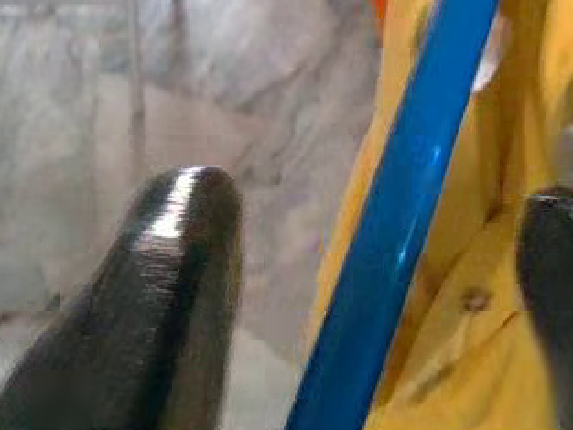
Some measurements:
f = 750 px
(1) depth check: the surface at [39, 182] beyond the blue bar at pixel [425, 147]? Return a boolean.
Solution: True
